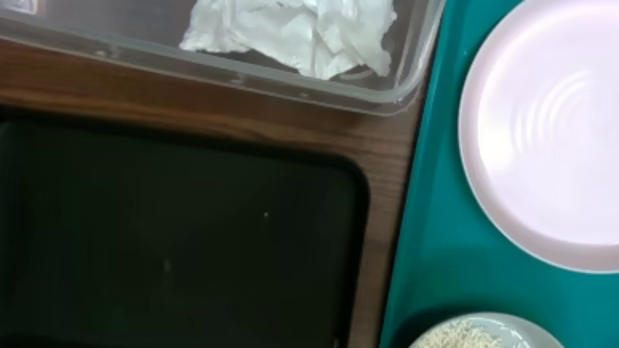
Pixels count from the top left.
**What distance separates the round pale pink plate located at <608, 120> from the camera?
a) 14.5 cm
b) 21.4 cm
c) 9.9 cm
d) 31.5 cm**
d) 31.5 cm

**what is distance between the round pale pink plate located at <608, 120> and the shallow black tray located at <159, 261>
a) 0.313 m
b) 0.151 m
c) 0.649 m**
a) 0.313 m

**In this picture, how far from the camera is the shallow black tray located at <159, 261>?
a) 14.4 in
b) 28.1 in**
a) 14.4 in

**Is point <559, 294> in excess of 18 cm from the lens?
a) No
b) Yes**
b) Yes

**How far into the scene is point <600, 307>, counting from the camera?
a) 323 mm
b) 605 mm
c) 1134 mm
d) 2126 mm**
a) 323 mm

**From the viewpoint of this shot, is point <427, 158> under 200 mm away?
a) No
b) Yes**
a) No

